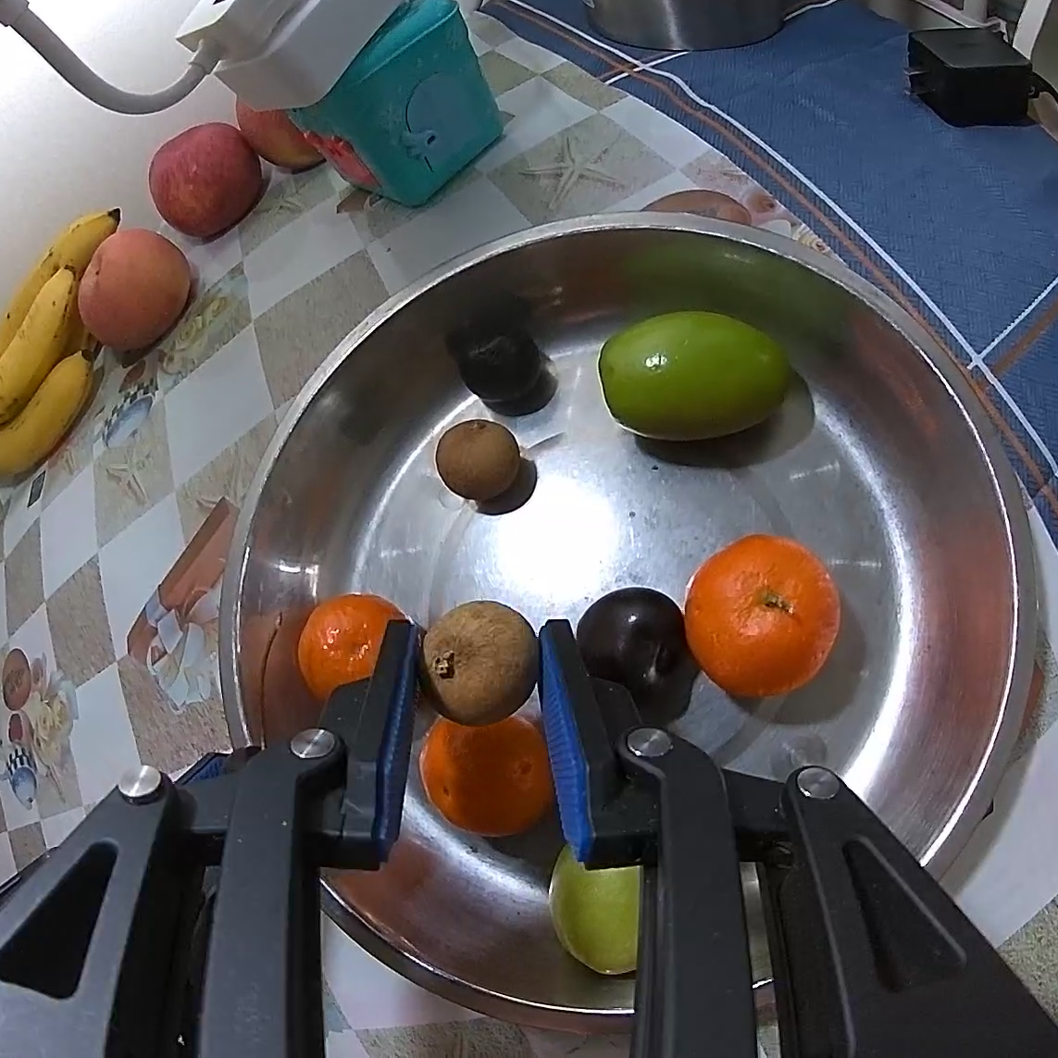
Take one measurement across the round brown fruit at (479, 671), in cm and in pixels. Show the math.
True size ~ 2.7 cm
Edge pixels: (479, 601), (479, 726)
Apparent size = 726 - 601 = 125 px
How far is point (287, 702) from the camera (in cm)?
16.5
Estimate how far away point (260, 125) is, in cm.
25.8
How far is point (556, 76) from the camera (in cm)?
24.5
